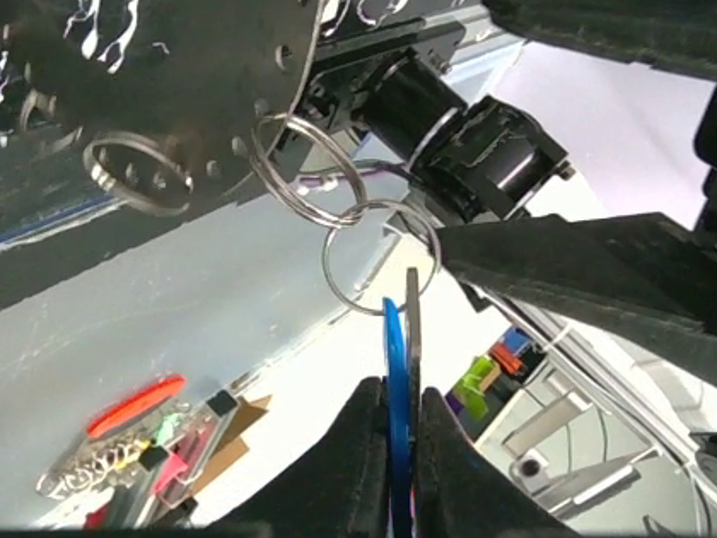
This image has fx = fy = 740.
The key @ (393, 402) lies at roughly 11.2 cm from the camera.
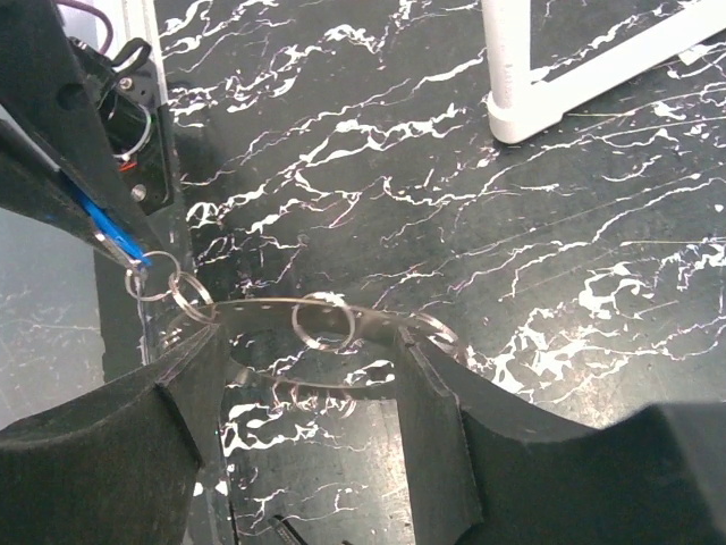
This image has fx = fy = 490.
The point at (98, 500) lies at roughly 6.2 cm from the camera.
